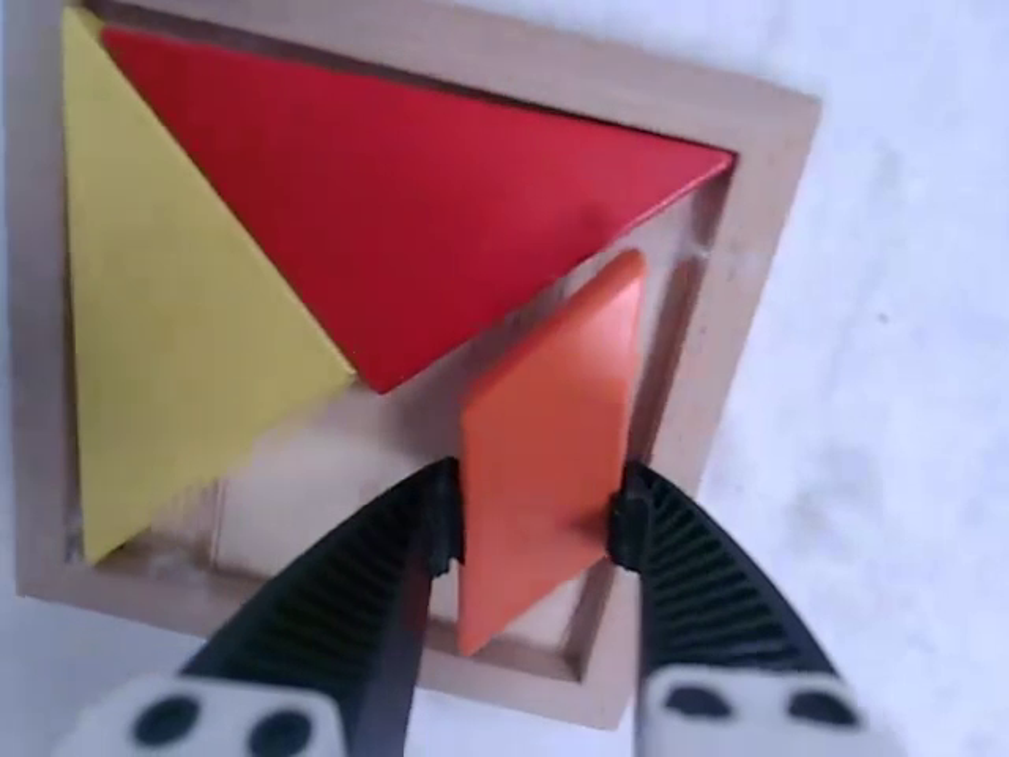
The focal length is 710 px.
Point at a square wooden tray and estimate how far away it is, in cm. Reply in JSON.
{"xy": [757, 251], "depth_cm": 12.6}
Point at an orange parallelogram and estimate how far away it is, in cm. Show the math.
Position in the image: (543, 459)
Edges: (462, 438), (624, 464)
Size in pixels = √((624 − 462)² + (464 − 438)²) = 164 px
Actual size ≈ 2.7 cm
Depth = focal length × actual size ÷ size in pixels = 710 × 2.7 ÷ 164 = 11.7 cm
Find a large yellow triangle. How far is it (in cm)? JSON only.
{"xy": [156, 349], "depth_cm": 13.8}
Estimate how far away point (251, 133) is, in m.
0.123
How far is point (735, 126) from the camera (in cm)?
12.0
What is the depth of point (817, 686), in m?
0.077
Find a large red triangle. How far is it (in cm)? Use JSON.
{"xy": [410, 205], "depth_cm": 12.5}
